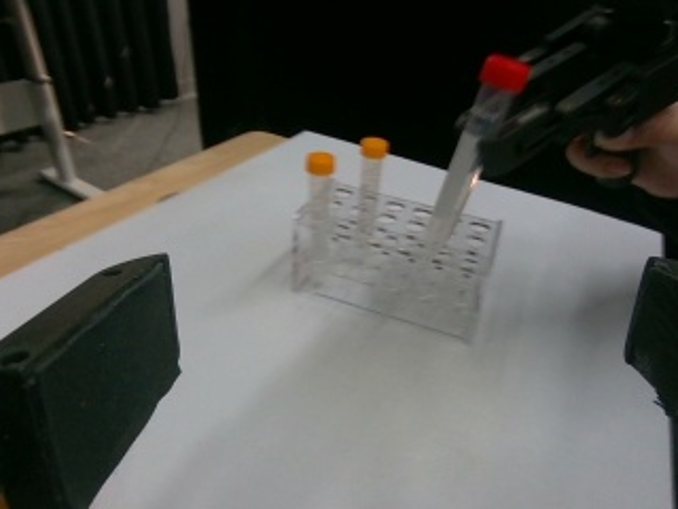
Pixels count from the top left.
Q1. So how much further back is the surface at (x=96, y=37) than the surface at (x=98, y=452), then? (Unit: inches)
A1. 80.0 inches

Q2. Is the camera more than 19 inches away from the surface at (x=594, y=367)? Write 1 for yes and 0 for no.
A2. 0

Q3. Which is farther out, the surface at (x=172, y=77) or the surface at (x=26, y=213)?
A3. the surface at (x=172, y=77)

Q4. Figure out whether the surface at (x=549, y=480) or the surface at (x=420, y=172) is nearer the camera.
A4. the surface at (x=549, y=480)

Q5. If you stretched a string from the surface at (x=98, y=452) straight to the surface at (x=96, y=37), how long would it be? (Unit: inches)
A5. 98.4 inches

